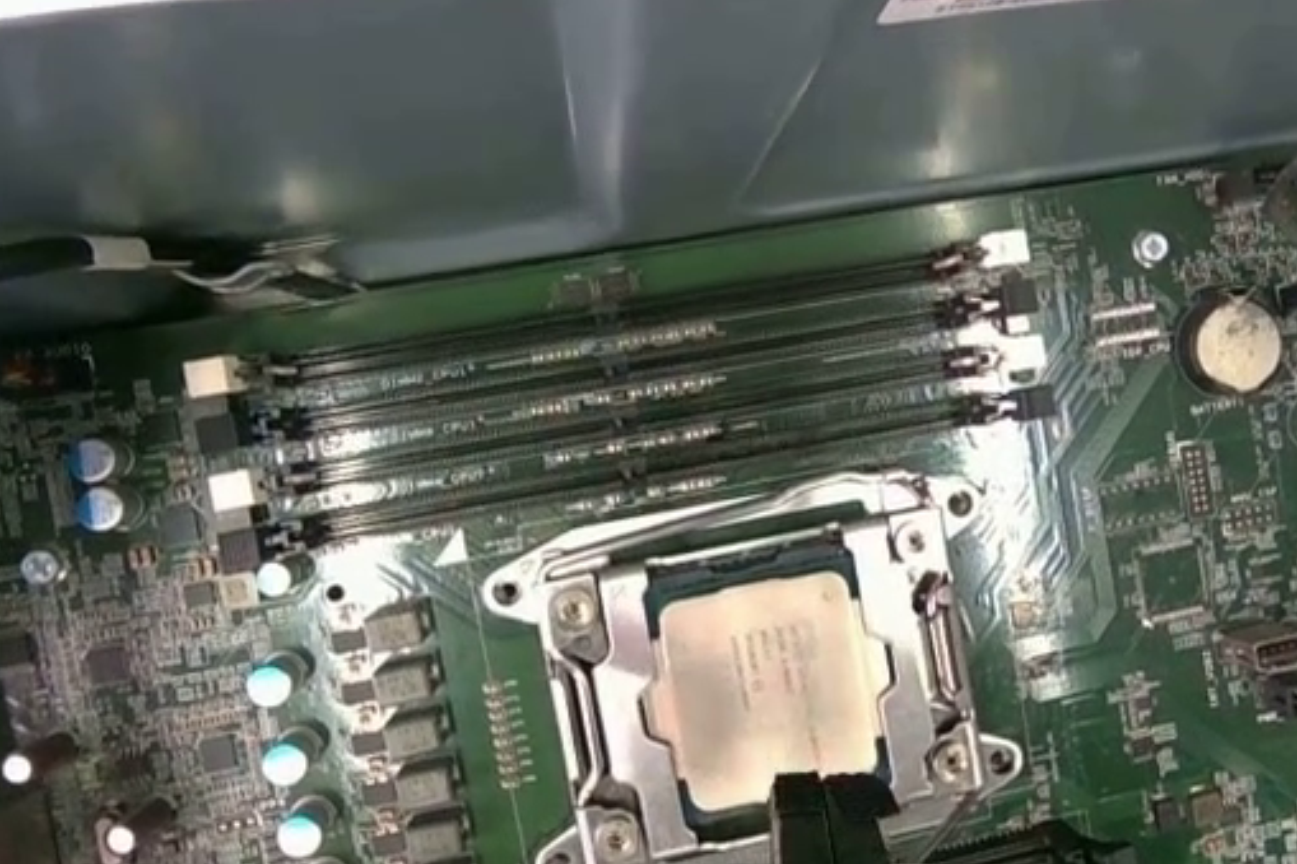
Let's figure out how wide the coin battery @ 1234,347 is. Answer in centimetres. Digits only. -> 2.3
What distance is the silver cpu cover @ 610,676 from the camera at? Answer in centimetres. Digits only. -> 19.7
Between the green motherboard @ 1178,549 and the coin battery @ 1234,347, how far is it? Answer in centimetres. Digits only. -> 4.5
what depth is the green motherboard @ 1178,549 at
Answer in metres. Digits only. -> 0.221
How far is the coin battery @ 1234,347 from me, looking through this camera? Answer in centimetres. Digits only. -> 21.5
